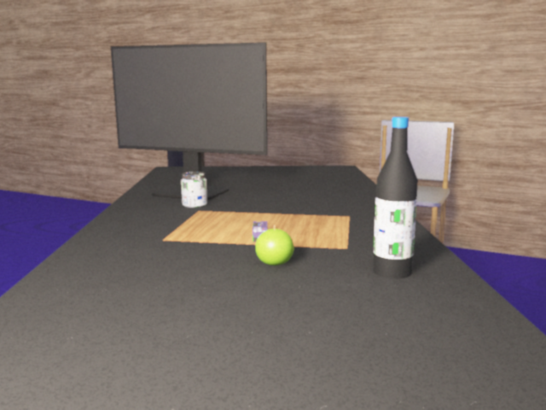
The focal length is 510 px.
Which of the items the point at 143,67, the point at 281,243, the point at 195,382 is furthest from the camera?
the point at 143,67

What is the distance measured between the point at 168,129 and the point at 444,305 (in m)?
1.13

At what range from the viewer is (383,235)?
3.155 ft

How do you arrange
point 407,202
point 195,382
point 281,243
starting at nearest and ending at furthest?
point 195,382
point 407,202
point 281,243

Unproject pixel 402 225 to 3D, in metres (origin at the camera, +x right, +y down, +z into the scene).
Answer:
(0.241, 0.039, 0.946)

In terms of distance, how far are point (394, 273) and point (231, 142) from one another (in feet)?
2.69

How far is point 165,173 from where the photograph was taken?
6.806ft

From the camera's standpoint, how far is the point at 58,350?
0.72 meters

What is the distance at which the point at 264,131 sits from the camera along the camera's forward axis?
5.192ft

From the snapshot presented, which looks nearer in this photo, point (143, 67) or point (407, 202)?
point (407, 202)

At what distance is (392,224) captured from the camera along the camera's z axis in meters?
0.95

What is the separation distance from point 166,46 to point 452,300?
1.19m

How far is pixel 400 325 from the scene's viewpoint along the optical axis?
0.79m

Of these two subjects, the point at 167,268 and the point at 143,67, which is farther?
the point at 143,67

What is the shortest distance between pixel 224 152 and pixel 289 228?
45.5 centimetres

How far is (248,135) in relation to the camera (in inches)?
63.07

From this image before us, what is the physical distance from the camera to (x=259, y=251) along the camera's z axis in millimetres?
1022

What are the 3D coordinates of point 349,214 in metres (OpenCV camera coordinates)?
(0.215, 0.028, 1.433)

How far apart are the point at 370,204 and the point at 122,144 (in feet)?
2.85

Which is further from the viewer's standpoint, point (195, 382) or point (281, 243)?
point (281, 243)

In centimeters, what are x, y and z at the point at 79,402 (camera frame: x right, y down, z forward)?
(-22.8, 23.3, 60.4)

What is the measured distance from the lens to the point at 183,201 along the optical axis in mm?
1525

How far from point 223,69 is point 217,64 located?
0.03 meters
